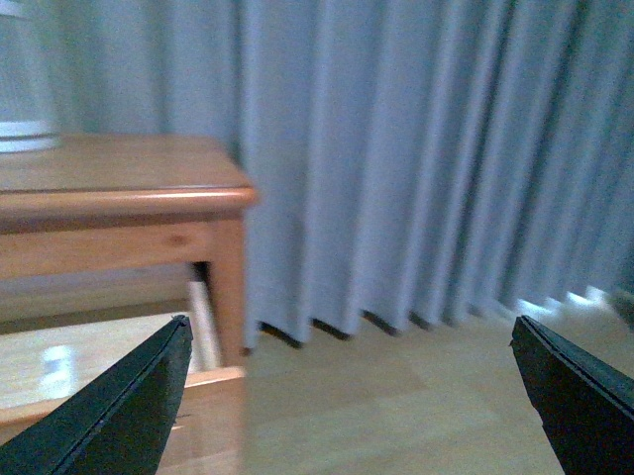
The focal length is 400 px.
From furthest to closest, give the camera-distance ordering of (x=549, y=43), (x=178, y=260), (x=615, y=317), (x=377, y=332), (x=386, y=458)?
1. (x=615, y=317)
2. (x=377, y=332)
3. (x=549, y=43)
4. (x=386, y=458)
5. (x=178, y=260)

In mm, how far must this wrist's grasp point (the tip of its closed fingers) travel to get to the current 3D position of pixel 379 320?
1025

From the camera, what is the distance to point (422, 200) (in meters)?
0.904

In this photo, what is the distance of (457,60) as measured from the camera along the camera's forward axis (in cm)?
82.6

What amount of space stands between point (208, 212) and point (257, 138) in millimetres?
349

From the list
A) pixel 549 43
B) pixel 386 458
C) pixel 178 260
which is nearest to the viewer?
pixel 178 260

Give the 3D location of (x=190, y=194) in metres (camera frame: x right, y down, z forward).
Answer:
(-0.136, -0.051, 0.424)

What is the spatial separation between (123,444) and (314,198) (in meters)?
0.760

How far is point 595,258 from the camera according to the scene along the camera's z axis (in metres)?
1.198

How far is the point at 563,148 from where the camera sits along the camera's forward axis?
958 millimetres

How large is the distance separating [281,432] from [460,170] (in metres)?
0.674

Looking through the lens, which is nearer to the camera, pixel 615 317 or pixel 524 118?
pixel 524 118

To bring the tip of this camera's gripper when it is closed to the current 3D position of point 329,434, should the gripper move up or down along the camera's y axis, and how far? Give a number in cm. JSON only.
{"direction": "down", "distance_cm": 34.2}

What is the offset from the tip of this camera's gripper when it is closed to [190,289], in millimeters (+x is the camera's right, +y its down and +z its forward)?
(-166, 37, 393)

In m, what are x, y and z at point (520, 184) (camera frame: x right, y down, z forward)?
(0.511, -0.145, 0.985)

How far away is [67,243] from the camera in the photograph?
40.8 cm

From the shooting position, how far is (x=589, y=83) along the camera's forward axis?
2.987ft

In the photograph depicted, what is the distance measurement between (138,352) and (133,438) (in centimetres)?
1.7

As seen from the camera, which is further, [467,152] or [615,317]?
[615,317]

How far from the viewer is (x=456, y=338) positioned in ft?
3.423

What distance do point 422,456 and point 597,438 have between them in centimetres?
74.5

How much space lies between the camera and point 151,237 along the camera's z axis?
1.430 ft

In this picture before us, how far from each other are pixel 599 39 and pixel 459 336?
771mm

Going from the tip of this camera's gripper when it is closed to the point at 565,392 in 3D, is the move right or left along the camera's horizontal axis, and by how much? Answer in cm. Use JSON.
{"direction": "right", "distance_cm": 4.4}

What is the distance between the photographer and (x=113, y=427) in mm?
69

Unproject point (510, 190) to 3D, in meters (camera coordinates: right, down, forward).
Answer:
(0.485, -0.130, 0.984)

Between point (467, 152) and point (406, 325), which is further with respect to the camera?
point (406, 325)
